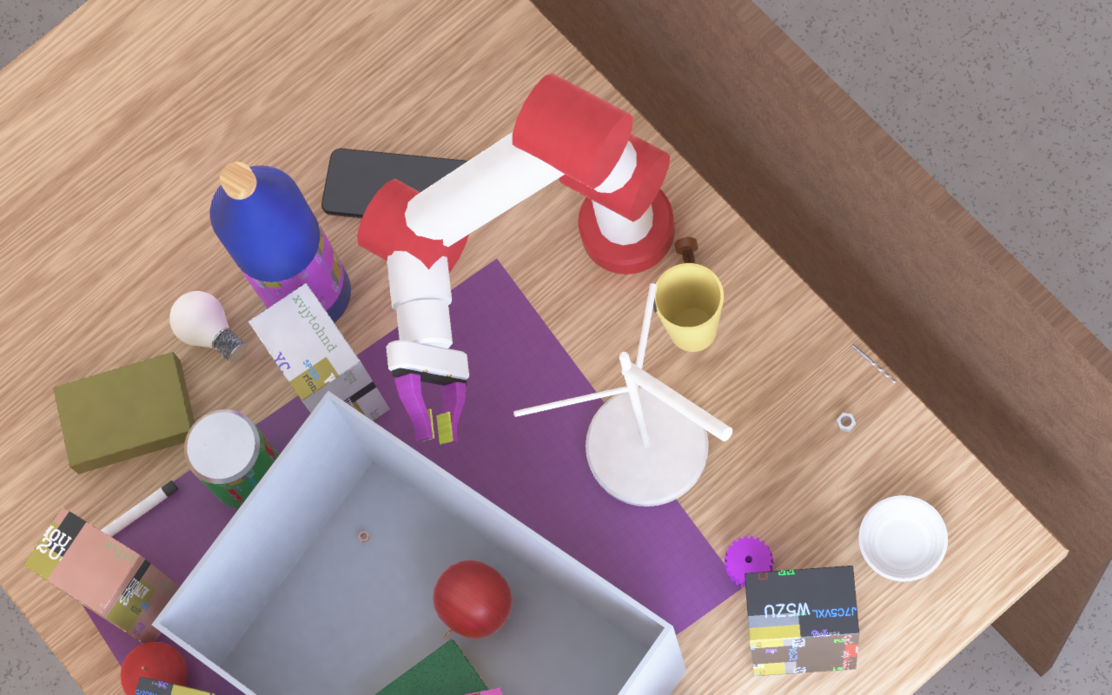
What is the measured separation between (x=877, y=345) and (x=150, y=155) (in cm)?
82.2

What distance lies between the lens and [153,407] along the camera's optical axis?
90.08 inches

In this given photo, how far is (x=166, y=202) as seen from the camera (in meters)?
2.390

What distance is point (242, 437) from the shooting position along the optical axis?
7.161 feet

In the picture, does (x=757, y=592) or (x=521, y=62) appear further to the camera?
(x=521, y=62)

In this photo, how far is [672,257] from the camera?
2.311 m

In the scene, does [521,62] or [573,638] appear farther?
[521,62]

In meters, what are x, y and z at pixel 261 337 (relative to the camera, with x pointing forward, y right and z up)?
(2.159, -0.277, 0.009)

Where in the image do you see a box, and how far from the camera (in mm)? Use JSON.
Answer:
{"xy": [315, 354], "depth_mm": 2149}

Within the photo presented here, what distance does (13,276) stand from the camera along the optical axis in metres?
2.382

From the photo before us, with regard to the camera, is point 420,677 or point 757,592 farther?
point 420,677

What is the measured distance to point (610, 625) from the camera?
219.7cm

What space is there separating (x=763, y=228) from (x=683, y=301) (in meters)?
0.403

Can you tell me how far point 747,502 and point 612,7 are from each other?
0.588m

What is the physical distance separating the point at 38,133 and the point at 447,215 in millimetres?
584

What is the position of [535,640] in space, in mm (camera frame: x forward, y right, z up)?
(2200, -20, -282)

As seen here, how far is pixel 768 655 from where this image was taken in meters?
2.072

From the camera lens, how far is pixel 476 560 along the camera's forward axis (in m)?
2.181
